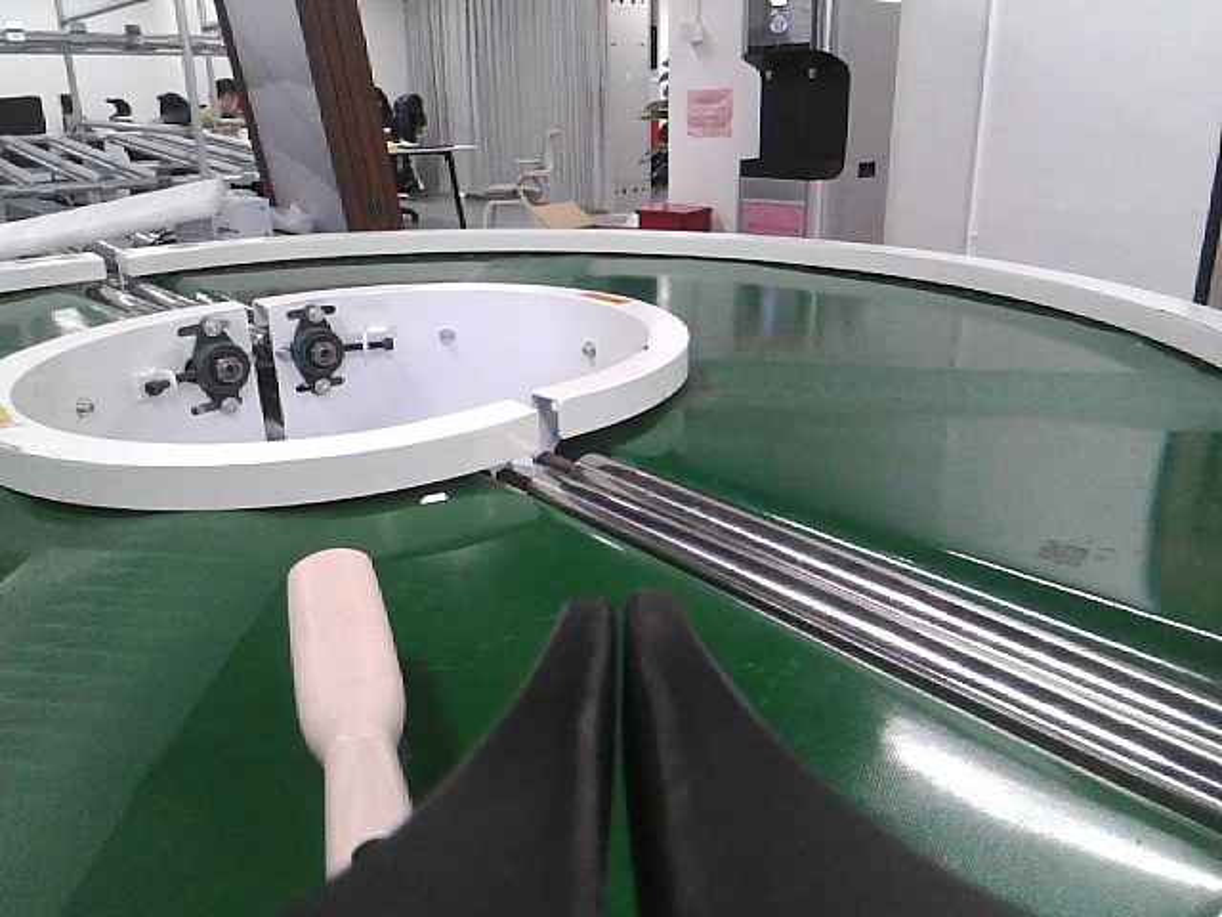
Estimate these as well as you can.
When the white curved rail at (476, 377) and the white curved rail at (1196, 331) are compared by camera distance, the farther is the white curved rail at (476, 377).
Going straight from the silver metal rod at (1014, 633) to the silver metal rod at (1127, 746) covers 8.7 centimetres.
